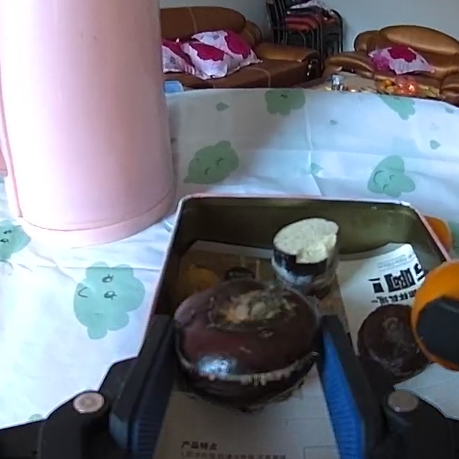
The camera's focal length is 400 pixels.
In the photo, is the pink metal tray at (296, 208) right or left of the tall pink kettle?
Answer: right
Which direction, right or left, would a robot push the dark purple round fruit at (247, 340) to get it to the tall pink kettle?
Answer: left
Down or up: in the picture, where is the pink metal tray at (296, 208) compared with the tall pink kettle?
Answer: down
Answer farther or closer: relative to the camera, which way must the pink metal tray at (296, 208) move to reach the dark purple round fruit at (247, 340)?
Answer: closer
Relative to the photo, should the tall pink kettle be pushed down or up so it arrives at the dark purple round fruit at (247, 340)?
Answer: down
